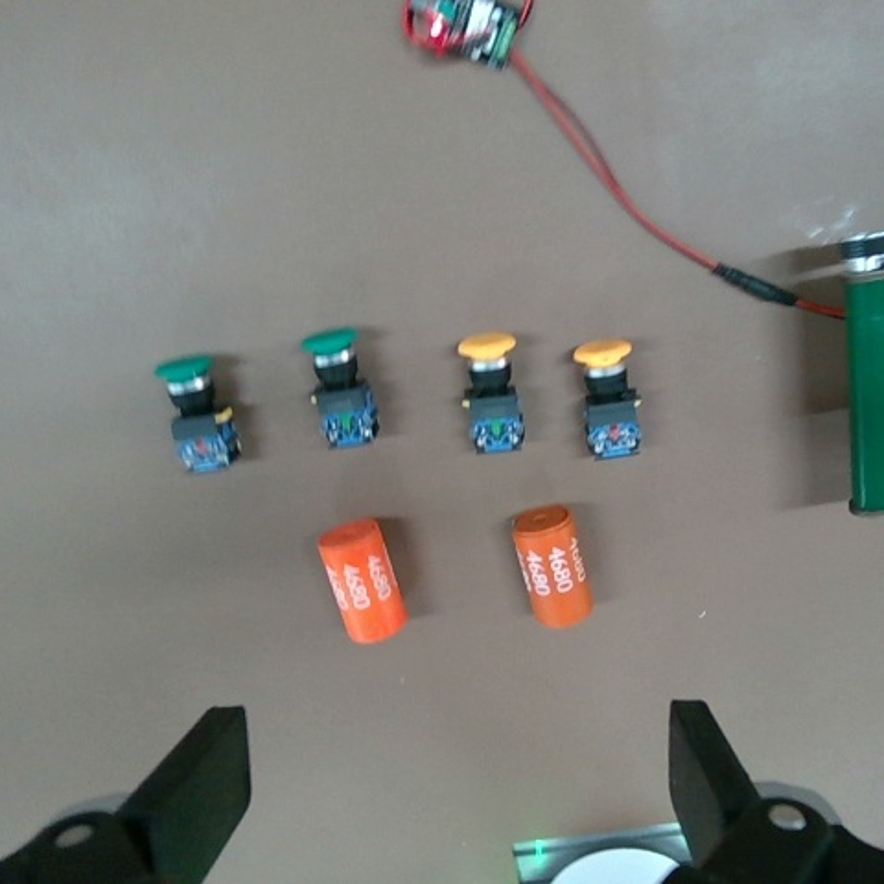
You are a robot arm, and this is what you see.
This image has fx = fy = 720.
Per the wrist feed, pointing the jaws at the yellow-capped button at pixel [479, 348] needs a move up.
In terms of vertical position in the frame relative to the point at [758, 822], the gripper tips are further up.
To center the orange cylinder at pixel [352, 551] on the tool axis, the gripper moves 101 mm to the left and 40 mm down.
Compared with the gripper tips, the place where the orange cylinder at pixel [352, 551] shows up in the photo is higher.
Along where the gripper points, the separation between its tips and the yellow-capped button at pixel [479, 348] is 316 mm.
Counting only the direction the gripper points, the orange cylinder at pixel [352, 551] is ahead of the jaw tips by 339 mm.
